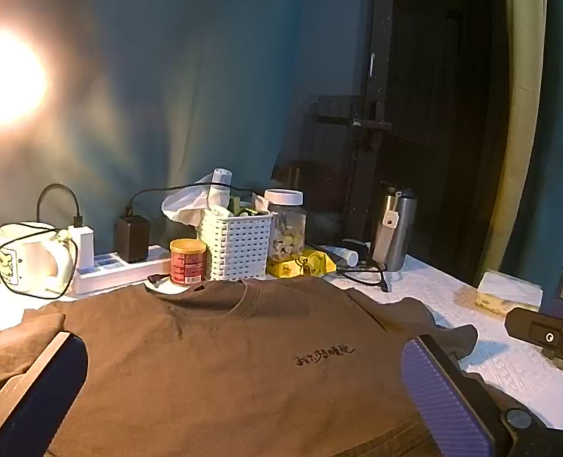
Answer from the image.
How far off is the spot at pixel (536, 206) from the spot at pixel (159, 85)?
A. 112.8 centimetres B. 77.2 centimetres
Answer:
A.
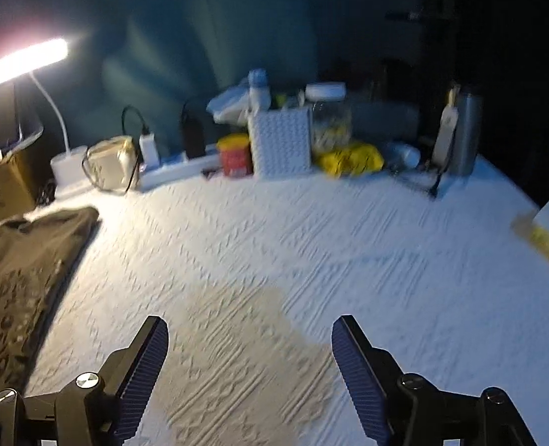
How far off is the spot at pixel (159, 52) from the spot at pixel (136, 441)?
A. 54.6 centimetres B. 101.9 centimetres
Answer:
A.
